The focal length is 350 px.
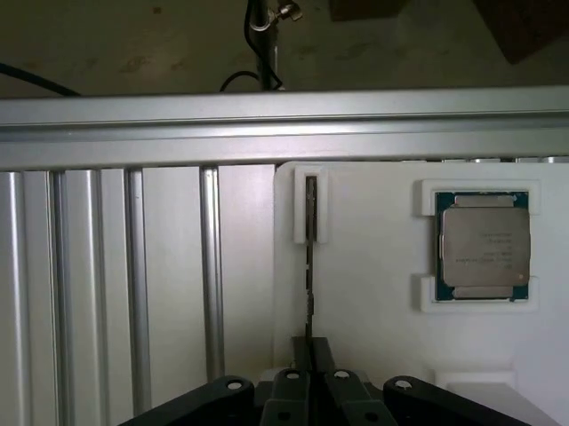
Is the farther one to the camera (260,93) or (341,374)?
(260,93)

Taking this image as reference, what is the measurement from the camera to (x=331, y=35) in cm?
105.1

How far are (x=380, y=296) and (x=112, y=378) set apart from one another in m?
0.146

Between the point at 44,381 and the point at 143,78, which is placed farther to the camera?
the point at 143,78

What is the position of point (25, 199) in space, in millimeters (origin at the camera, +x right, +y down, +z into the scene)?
(-135, -9, 181)

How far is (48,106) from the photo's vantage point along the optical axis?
179 millimetres

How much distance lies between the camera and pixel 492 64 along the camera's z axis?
3.469 ft

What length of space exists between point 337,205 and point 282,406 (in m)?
0.106

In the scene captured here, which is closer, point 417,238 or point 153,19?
point 417,238

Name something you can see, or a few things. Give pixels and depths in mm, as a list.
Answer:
- desk (107, 284): 182 mm
- raised white bracket (322, 209): 151 mm
- ram (309, 258): 164 mm
- cross rail (268, 134): 183 mm
- white holder (373, 337): 174 mm

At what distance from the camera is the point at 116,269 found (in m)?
0.182

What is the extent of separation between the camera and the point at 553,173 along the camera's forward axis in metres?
0.176

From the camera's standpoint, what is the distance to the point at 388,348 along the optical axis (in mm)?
174

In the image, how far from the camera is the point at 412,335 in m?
0.174

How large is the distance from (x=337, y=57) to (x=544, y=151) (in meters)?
0.974

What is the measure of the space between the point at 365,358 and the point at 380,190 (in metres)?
0.084

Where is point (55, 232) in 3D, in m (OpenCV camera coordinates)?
(-0.121, 0.008, 0.183)

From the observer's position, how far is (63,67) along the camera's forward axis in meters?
1.032
